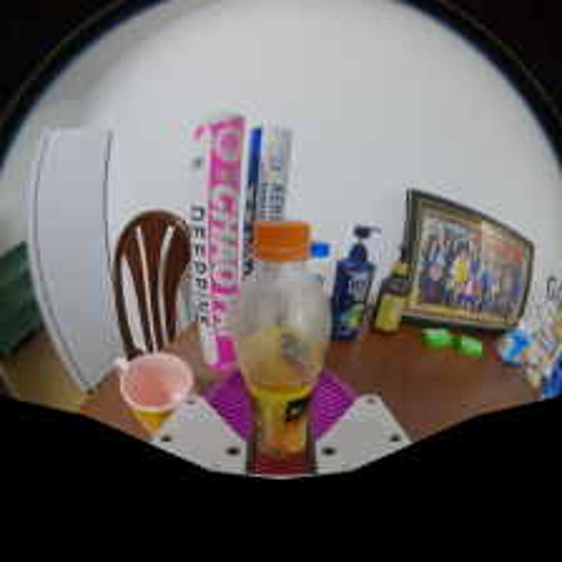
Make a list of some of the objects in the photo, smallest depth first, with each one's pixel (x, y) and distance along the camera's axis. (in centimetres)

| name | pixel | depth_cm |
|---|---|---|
| pink cylindrical tube | [219, 136] | 21.2 |
| pink mug | [154, 385] | 23.5 |
| blue and white tube | [269, 156] | 29.3 |
| bottle with blue cap | [319, 264] | 37.5 |
| dark blue pump bottle | [355, 274] | 39.1 |
| green wrapped candy | [432, 337] | 42.2 |
| dark bottle with yellow label | [392, 294] | 44.0 |
| brown wooden chair | [156, 284] | 63.2 |

